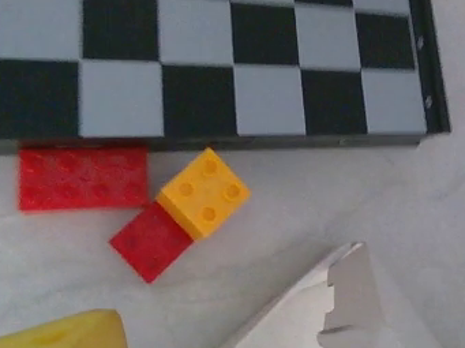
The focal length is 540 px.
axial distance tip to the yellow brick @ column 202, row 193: 15.4 cm
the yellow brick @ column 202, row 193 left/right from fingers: left by 5.3 cm
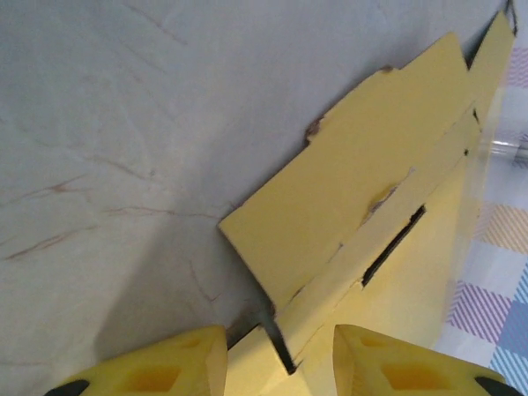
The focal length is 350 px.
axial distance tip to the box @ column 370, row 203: 4.9 cm
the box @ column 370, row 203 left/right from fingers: right by 3.4 cm
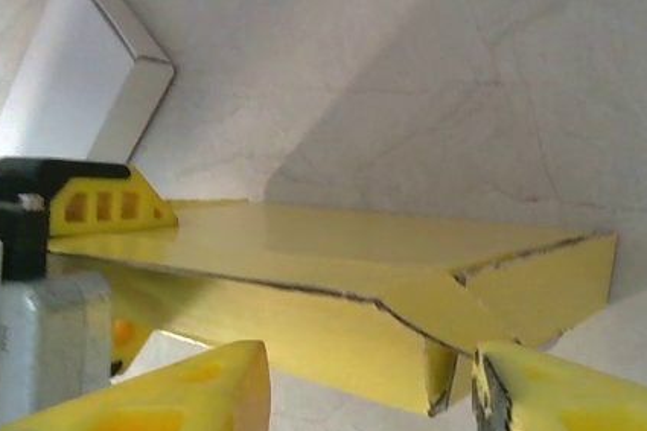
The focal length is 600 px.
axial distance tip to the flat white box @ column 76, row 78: 33.7 cm
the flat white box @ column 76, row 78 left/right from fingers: left by 20.7 cm
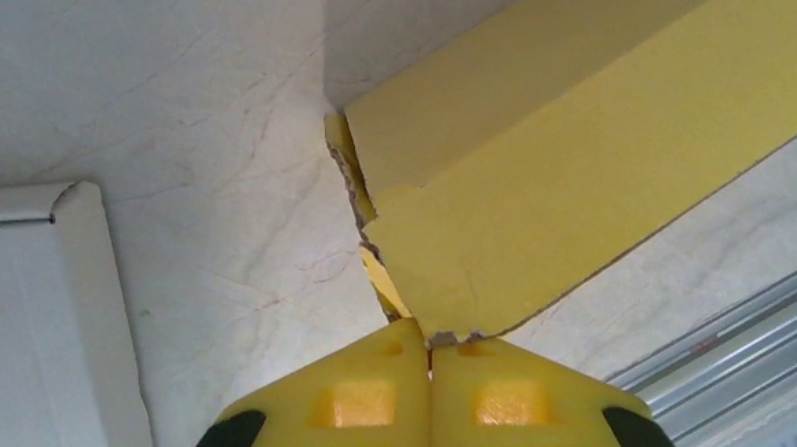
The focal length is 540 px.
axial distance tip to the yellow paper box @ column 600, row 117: 2.3 cm
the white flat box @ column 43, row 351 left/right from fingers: left by 13.8 cm
